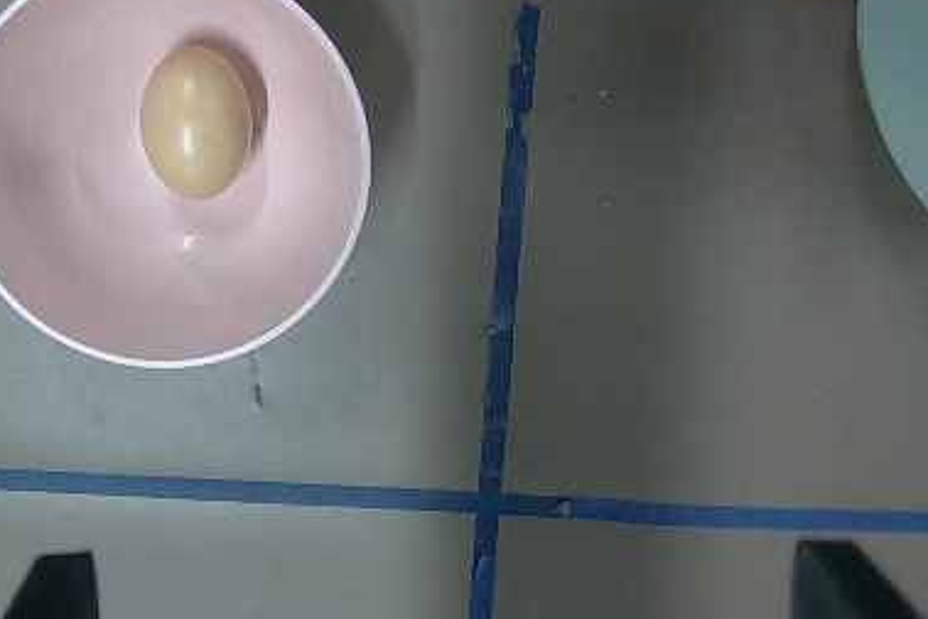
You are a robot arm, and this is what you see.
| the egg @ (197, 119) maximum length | 5.9 cm. |
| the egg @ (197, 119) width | 4.2 cm. |
